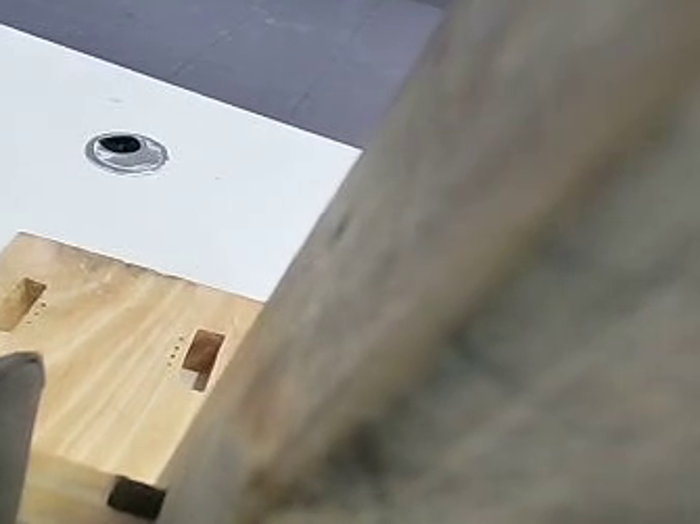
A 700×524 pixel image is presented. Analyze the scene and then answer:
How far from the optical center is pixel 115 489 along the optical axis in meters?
0.094

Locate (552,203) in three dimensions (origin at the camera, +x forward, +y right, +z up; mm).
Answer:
(46, 13, 4)

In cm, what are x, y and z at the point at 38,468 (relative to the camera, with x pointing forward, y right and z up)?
(9.3, -4.9, -3.3)

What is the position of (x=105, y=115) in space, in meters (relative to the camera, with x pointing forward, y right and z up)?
(0.407, -0.163, 0.099)

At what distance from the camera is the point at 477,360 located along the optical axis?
0.049 metres

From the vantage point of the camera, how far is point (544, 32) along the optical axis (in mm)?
59

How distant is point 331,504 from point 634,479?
0.025 m

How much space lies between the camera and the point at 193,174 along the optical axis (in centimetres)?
38.1

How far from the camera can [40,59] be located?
17.50 inches

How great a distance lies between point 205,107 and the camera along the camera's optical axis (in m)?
0.446

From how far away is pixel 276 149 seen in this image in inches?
16.69

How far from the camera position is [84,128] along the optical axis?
15.38 inches

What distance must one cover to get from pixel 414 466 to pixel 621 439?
1.5 cm

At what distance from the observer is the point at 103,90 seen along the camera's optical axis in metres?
0.432
